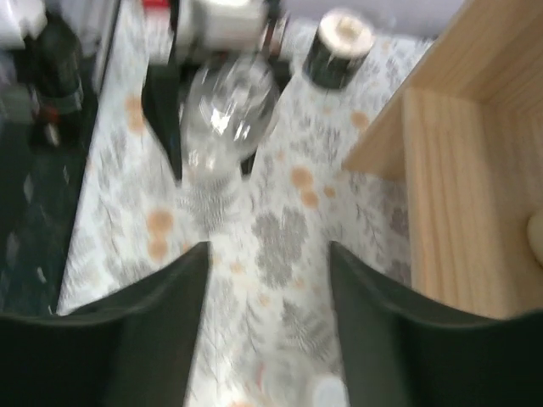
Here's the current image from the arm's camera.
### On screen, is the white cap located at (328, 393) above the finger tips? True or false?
false

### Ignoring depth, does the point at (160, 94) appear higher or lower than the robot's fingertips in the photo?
higher

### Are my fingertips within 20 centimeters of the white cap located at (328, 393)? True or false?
true

